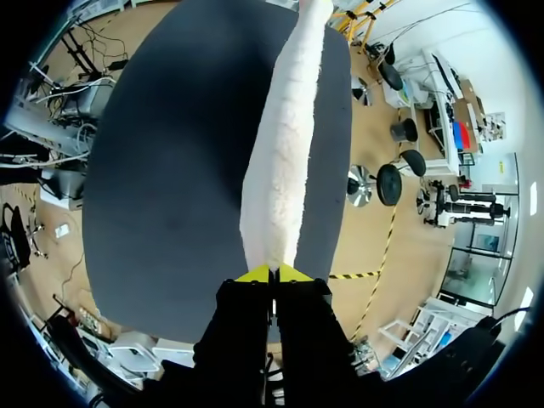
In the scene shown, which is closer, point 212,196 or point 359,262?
point 212,196

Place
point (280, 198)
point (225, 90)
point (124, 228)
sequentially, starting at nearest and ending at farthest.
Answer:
point (280, 198) → point (124, 228) → point (225, 90)

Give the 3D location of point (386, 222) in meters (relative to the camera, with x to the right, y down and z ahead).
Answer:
(1.095, 0.201, 1.533)

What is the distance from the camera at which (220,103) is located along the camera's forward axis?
35.5 cm

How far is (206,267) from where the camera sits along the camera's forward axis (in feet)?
1.187

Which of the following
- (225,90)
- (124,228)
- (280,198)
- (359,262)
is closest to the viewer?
(280,198)

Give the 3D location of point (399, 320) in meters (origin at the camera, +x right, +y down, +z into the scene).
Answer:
(1.889, 1.800, 1.786)

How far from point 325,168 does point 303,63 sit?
353 mm

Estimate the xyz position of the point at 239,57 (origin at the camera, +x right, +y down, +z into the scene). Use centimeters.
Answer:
(-9.8, -38.6, 35.6)

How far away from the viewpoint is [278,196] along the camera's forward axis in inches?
4.24

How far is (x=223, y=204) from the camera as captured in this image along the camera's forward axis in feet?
1.212

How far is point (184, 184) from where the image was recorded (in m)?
0.342

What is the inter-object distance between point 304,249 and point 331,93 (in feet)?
1.480

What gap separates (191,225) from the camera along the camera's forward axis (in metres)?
0.350

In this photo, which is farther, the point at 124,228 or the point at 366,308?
the point at 366,308

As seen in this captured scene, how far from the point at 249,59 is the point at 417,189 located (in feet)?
7.693

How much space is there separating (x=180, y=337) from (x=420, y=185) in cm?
265.8

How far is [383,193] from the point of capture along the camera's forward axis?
3.434 ft

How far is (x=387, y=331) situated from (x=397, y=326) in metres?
0.363

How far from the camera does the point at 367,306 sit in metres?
1.535

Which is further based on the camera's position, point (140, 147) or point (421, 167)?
point (421, 167)

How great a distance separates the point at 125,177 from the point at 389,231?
200.2 centimetres

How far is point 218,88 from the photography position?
13.78 inches
